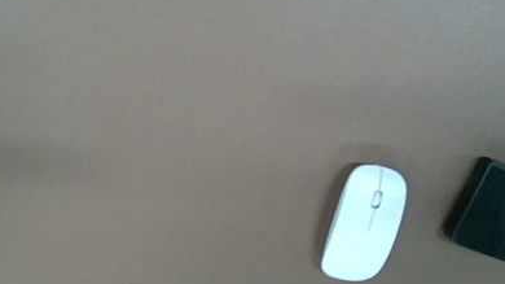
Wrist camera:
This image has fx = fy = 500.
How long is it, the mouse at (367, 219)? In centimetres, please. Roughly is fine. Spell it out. Eleven centimetres.
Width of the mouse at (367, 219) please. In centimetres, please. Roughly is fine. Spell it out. Six centimetres.
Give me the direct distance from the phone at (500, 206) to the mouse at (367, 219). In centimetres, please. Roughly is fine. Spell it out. Thirteen centimetres.
